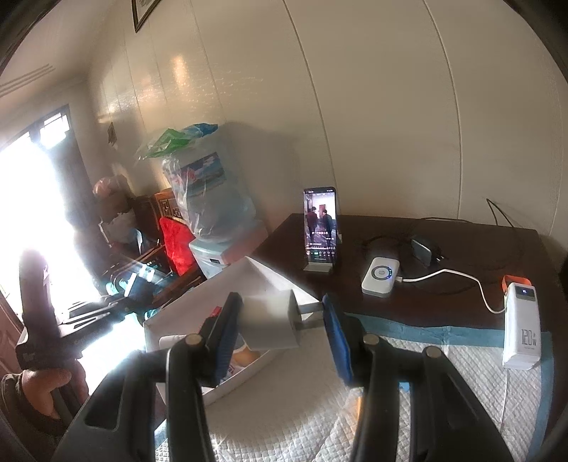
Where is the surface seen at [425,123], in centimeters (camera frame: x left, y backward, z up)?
(-36.7, -41.2, 29.7)

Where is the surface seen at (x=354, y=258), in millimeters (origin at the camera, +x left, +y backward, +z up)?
(-163, -475, -42)

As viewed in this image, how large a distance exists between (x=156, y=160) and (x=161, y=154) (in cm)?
76.6

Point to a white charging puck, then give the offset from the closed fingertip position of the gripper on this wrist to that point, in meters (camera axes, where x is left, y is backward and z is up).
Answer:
(381,277), offset (-0.185, -0.250, -0.035)

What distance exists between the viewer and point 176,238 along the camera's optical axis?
1.19 metres

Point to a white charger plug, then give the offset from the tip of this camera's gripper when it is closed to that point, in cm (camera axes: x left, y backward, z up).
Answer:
(273,320), offset (0.5, 3.0, -0.2)

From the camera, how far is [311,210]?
474mm

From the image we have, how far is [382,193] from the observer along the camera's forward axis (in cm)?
59.6

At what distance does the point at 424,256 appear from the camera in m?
0.38

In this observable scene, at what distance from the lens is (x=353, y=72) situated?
43.7 cm

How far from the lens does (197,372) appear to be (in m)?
0.07

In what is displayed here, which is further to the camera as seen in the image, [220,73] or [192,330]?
[220,73]

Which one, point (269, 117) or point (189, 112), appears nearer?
point (269, 117)

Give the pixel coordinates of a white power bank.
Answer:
(520, 325)

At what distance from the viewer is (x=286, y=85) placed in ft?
1.83

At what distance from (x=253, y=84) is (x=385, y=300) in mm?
741

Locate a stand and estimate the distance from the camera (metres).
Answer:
[319, 268], 0.461 metres

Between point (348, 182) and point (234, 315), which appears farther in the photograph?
point (348, 182)

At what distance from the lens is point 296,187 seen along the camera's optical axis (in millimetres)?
757

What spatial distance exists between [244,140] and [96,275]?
2259mm

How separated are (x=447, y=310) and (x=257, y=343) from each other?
13.65 inches

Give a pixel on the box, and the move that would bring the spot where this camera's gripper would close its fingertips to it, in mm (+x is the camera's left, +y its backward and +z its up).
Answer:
(178, 316), offset (241, -313, -141)
